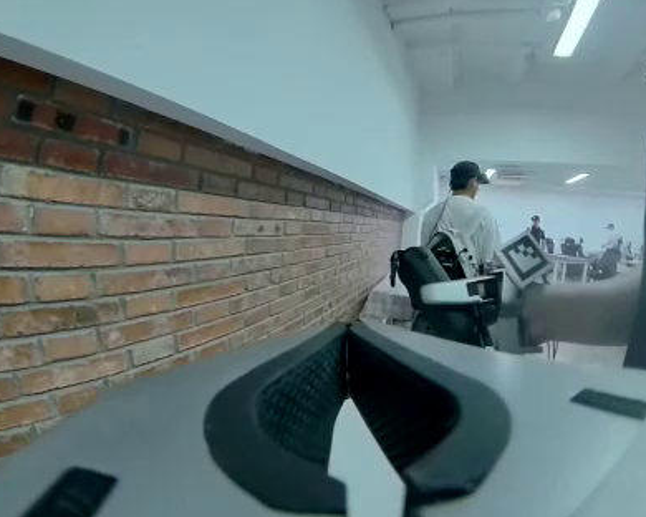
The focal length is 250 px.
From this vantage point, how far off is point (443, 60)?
2.02 m
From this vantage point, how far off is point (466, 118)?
2.52 m
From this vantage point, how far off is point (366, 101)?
1.11 m
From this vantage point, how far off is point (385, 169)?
1.53 m
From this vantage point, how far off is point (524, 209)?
3.91 m
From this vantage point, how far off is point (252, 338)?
0.86 m
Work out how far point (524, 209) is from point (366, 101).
4.58 m
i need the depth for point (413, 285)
0.35 m
